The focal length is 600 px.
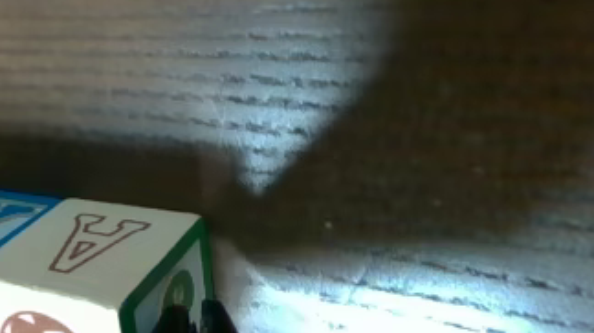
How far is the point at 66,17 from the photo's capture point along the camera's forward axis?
0.099m

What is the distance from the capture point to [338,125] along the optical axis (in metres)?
0.093

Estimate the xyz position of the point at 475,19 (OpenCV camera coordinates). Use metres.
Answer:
(0.023, -0.019, 0.082)

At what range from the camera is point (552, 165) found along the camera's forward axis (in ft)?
0.284

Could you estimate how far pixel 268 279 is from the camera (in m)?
0.108

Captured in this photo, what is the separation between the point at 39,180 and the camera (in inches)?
4.58

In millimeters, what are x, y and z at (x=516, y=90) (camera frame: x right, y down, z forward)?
(28, -10, 84)

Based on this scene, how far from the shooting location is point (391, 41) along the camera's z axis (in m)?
0.086

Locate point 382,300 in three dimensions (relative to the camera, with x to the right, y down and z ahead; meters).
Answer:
(0.013, 0.022, 0.103)

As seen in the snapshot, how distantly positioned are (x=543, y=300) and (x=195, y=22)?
0.066 metres

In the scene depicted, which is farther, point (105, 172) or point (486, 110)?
point (105, 172)

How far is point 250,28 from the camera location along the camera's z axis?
91mm

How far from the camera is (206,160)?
0.102 m

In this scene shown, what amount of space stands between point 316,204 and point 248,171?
1.2cm

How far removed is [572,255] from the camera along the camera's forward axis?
91mm

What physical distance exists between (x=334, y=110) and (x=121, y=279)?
41mm

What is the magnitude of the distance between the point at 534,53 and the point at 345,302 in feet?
0.162

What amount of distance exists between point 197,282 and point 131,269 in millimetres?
17

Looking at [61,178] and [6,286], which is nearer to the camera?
[6,286]

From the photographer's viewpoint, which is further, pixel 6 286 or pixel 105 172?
pixel 105 172
